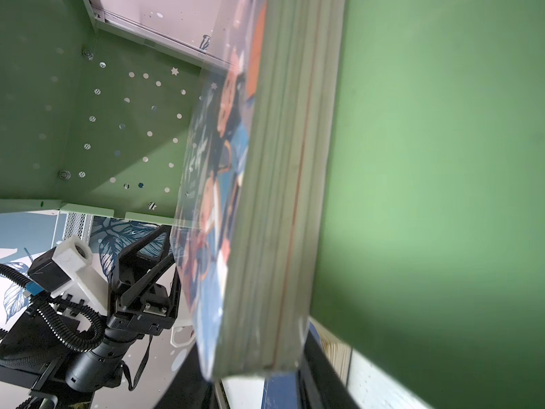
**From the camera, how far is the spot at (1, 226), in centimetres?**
48.6 centimetres

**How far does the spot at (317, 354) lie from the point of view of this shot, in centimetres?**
7.6 centimetres

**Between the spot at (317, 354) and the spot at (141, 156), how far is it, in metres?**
0.275 metres

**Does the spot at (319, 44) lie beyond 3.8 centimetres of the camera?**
yes

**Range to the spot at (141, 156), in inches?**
10.4 inches

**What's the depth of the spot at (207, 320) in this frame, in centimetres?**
6.6 centimetres

